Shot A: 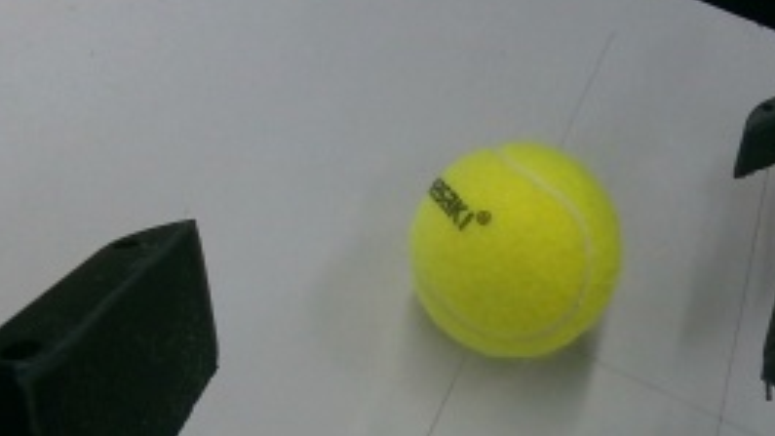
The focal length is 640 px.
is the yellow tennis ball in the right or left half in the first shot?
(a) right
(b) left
a
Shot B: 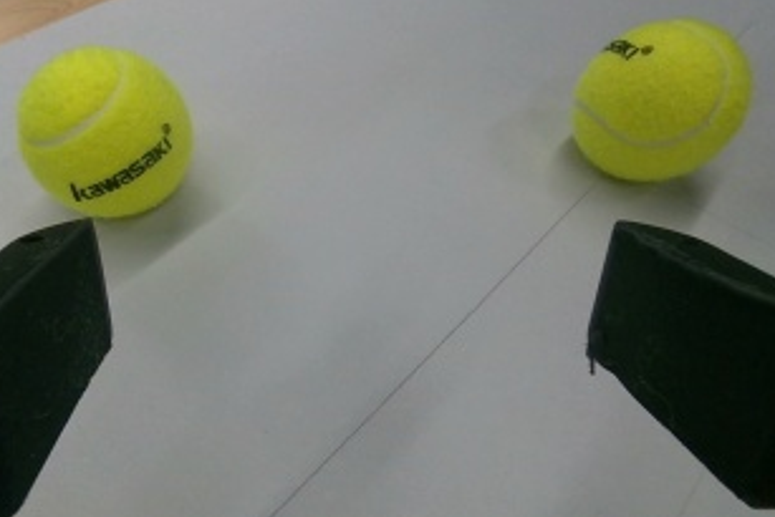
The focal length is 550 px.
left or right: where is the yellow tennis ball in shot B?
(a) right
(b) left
b
